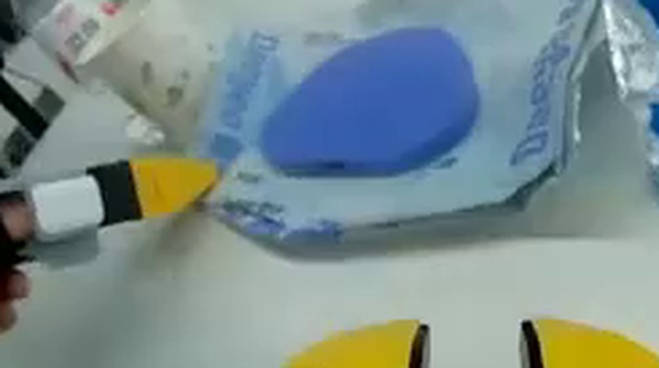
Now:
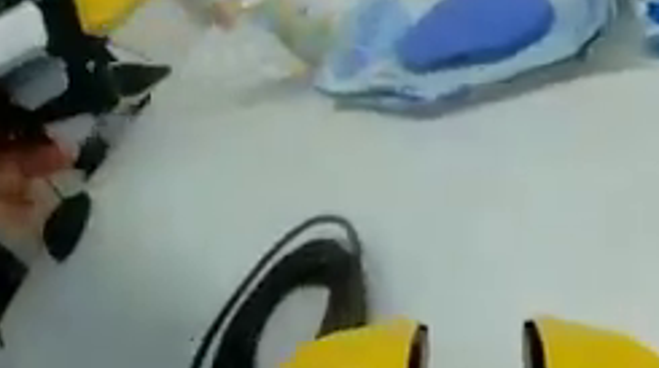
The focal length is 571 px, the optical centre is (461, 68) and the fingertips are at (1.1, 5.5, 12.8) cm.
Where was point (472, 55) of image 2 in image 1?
[354, 165]
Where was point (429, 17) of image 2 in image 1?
[308, 86]
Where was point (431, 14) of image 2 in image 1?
[312, 82]
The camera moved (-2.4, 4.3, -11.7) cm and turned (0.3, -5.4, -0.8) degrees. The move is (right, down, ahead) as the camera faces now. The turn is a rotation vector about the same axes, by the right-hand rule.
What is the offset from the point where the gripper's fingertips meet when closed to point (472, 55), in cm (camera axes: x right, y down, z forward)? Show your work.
In image 1: (354, 165)
Lens distortion: small
With the camera's turn undone = (354, 165) rotated by (-0.3, 5.4, 0.8) degrees = (407, 166)
Parallax in y = 166 − 55 = 111 px
Pixels from centre = 166 − 68 = 98 px
Depth = (focal length × move down − pixels from centre × move ahead) ÷ parallax = (571 × 4.3 − 98 × (-11.7)) ÷ 111 = (2455.3 − (-1146.6)) ÷ 111 = 3601.9 ÷ 111 = 32.4 cm
Right of the camera = (x − centre x) × depth ÷ focal length = (472 − 461) × 32.4 ÷ 571 = 0.6 cm
Down from the camera = (y − centre y) × depth ÷ focal length = (55 − 68) × 32.4 ÷ 571 = -0.7 cm
Offset = (right, down, depth) − fingertips = (0.6, -0.7, 32.4) − (1.1, 5.5, 12.8) = (-0.5, -6.2, 19.6) cm
Between the fingers? no
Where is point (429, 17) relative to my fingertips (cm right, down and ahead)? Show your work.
In image 1: (308, 86)
Lens distortion: small
With the camera's turn undone = (308, 86) rotated by (-0.3, 5.4, 0.8) degrees = (364, 87)
Parallax in y = 87 − 17 = 70 px
Pixels from centre = 87 − 68 = 19 px
Depth = (focal length × move down − pixels from centre × move ahead) ÷ parallax = (571 × 4.3 − 19 × (-11.7)) ÷ 70 = (2455.3 − (-222.3)) ÷ 70 = 2677.6 ÷ 70 = 38.3 cm
Right of the camera = (x − centre x) × depth ÷ focal length = (429 − 461) × 38.3 ÷ 571 = -2.1 cm
Down from the camera = (y − centre y) × depth ÷ focal length = (17 − 68) × 38.3 ÷ 571 = -3.4 cm
Offset = (right, down, depth) − fingertips = (-2.1, -3.4, 38.3) − (1.1, 5.5, 12.8) = (-3.2, -8.9, 25.5) cm
Between the fingers? no
